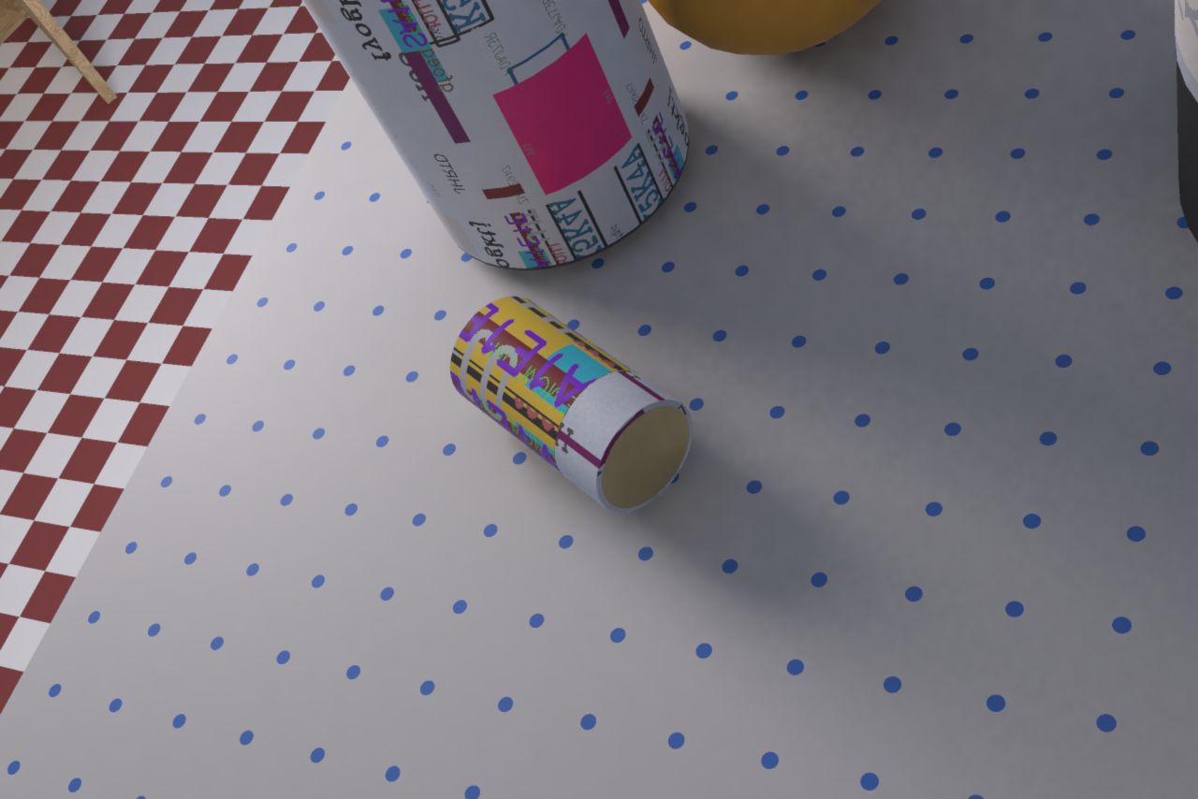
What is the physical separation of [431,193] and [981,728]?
0.170 metres

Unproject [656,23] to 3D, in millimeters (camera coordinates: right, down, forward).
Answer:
(15, -101, 382)

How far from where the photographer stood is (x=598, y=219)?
1.074 feet

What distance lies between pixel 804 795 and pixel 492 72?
15.3cm

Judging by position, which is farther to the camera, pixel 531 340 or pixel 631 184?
pixel 631 184

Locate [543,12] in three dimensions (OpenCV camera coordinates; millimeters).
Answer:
(-11, -78, 285)

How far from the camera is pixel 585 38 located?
0.296 meters

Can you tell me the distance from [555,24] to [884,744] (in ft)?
0.504

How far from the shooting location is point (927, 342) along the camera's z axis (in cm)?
29.5

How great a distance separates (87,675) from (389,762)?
83 millimetres

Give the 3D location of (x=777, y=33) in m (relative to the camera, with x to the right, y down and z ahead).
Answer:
(0.041, -0.085, 0.330)

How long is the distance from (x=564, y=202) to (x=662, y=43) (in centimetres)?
7.9

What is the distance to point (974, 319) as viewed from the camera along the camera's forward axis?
0.294 m

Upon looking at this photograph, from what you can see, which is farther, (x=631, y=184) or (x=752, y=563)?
(x=631, y=184)

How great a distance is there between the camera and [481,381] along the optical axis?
0.985 feet

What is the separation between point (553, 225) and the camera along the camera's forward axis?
32.5 centimetres

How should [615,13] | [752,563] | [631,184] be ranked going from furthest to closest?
[631,184] → [615,13] → [752,563]

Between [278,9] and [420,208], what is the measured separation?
1.428 metres

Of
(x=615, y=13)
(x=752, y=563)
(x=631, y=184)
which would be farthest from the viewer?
(x=631, y=184)

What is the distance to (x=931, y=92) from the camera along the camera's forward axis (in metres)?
0.335

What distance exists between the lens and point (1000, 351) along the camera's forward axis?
0.288 m

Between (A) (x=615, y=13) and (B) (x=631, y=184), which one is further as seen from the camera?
(B) (x=631, y=184)

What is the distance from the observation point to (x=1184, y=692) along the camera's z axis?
9.37 inches
